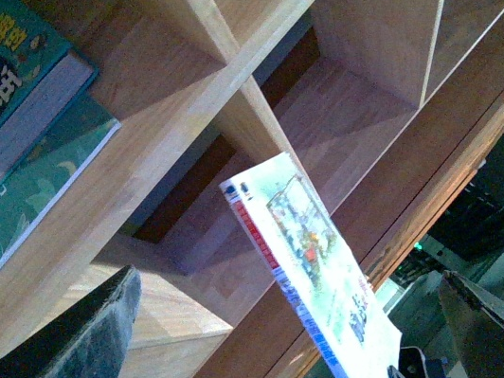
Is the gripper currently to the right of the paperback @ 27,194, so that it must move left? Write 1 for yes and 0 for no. 1
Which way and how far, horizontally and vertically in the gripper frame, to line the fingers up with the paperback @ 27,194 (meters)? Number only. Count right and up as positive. [-0.206, -0.087]
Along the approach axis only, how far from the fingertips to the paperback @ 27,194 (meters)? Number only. 0.207
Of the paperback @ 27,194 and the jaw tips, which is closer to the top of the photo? the paperback @ 27,194
